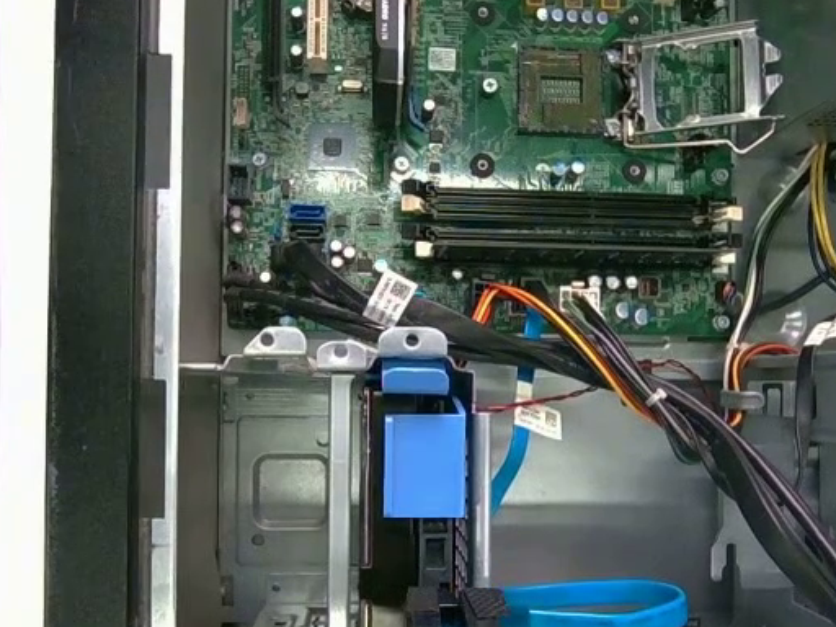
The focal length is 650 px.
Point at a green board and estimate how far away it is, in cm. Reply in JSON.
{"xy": [469, 49], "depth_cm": 31.2}
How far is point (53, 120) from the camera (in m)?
0.144
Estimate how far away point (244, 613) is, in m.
0.308
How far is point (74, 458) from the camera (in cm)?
14.2
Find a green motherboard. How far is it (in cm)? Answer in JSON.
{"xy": [508, 92], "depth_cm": 31.2}
